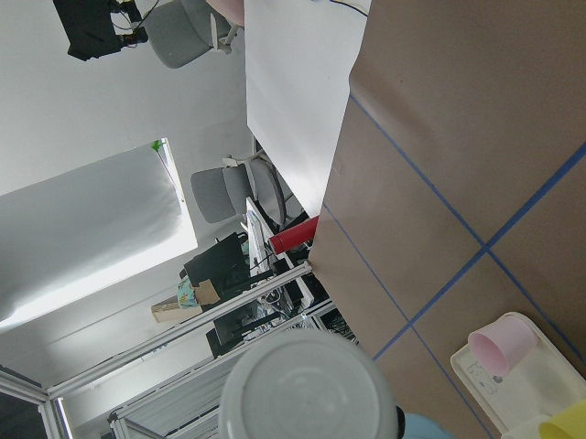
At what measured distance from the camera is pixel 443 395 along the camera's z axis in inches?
40.47

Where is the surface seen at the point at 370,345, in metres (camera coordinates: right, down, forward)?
(0.238, 0.398, 1.323)

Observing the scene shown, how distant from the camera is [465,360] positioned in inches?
34.65

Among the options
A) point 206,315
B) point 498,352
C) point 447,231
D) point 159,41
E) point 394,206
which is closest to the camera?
point 498,352

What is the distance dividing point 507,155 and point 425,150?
0.163 metres

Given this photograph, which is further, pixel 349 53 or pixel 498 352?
pixel 349 53

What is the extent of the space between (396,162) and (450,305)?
0.310 metres

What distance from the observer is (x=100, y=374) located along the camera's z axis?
1292 millimetres

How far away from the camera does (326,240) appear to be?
129.4 centimetres

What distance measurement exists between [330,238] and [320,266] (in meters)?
0.204

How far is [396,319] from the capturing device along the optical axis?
1.089 metres

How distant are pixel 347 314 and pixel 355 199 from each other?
20.46 inches

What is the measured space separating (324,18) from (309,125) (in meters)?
0.356

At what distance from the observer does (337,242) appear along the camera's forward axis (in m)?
1.225

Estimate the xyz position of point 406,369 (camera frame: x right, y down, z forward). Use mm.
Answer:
(306, 414, 1160)

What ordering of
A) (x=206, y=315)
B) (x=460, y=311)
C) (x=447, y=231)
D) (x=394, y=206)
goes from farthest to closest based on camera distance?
(x=206, y=315), (x=394, y=206), (x=460, y=311), (x=447, y=231)

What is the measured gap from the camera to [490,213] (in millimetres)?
654

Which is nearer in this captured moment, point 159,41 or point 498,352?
point 498,352

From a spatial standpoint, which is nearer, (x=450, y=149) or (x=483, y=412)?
(x=450, y=149)

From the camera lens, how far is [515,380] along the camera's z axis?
763 mm

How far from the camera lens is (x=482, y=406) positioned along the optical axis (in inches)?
34.43

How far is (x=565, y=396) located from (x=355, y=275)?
608 mm

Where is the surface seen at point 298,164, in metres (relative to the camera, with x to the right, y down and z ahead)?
(0.017, -0.193, 1.509)
